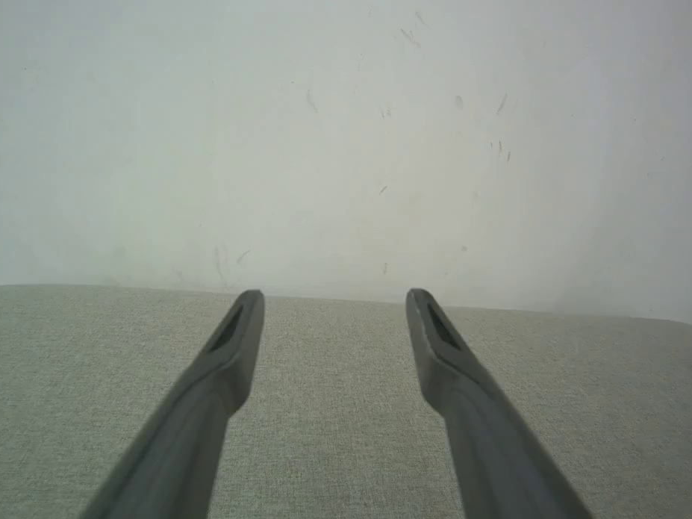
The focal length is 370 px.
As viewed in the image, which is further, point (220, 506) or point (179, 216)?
point (179, 216)

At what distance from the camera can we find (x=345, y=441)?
0.259 metres

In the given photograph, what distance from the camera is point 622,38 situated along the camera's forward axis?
0.485 metres

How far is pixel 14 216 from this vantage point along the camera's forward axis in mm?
510

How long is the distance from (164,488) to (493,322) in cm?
44.1

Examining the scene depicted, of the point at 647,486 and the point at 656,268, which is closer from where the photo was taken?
the point at 647,486

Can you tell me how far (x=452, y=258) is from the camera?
2.021ft

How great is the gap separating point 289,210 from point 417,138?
8.46 inches

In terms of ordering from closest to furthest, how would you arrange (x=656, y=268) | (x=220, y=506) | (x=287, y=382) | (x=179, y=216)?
(x=220, y=506) < (x=287, y=382) < (x=179, y=216) < (x=656, y=268)

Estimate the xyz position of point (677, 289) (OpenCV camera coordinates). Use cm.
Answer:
(65.2, 5.9, 70.2)

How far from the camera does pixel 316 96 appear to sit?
1.576 feet

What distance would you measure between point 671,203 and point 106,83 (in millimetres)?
893

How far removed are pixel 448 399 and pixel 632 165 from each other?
0.692m

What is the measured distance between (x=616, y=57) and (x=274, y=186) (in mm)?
522

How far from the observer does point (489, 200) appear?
0.576 m

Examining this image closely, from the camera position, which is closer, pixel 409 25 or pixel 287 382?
pixel 287 382

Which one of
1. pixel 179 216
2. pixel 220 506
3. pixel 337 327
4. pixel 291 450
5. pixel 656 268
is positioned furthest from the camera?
pixel 656 268

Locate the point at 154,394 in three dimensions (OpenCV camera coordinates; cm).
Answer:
(-14.5, 10.2, 27.7)

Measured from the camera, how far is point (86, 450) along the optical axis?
0.229 m

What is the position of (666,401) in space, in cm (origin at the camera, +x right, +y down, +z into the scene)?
(30.4, 13.5, 33.9)

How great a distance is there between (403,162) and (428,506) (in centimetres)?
42.7

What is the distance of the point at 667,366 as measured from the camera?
1.291ft

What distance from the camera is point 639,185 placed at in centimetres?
59.2
